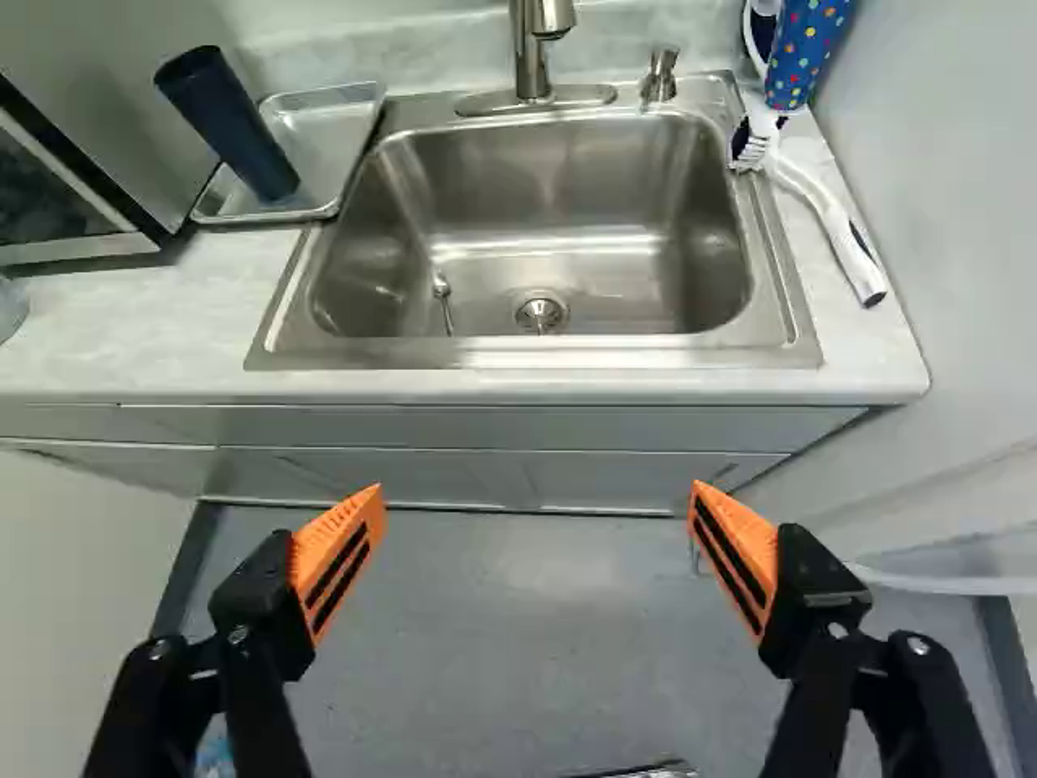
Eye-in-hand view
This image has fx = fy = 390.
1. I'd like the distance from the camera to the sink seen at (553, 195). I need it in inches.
I'd estimate 27.8 inches.
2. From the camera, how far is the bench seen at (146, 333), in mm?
Approximately 500 millimetres.
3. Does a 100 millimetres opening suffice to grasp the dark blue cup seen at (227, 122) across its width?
Yes.
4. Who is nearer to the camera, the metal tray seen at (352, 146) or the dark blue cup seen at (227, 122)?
It looks like the dark blue cup is nearer.
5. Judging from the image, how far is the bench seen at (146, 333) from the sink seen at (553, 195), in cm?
Just about 64.8 centimetres.
